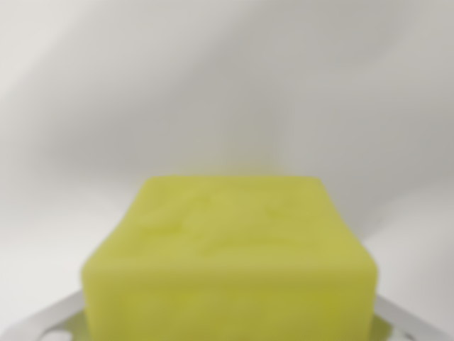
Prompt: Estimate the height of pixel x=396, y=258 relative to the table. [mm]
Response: 0 millimeters

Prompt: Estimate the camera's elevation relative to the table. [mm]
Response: 123 millimeters

